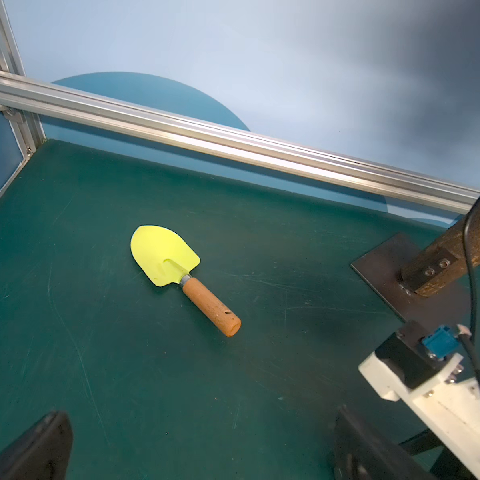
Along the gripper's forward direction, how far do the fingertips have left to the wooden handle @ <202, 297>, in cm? 19.2
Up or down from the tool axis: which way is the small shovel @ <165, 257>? down
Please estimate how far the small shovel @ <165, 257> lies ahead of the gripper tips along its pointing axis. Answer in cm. 25.0
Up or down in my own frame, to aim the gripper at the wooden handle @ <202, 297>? down
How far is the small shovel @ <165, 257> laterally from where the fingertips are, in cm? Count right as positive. -4.8
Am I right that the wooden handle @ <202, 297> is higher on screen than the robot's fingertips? Yes
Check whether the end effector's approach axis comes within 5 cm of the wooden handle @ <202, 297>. No
